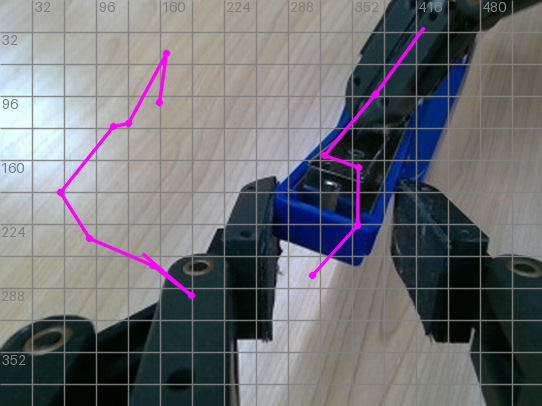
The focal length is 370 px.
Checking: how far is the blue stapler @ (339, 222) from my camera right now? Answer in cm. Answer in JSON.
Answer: {"answer_cm": 8.4}
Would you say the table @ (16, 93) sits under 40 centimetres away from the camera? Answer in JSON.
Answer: {"answer": true}
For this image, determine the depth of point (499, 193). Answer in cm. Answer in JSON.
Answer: {"answer_cm": 16.6}
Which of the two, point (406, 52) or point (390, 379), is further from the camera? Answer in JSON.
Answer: {"answer": "point (390, 379)"}
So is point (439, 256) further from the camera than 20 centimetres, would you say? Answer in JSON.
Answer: {"answer": false}
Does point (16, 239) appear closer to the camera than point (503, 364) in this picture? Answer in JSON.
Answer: {"answer": false}
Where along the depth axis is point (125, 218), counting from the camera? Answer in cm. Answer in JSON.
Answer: {"answer_cm": 18.5}
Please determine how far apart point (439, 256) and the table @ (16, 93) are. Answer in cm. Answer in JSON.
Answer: {"answer_cm": 26.6}
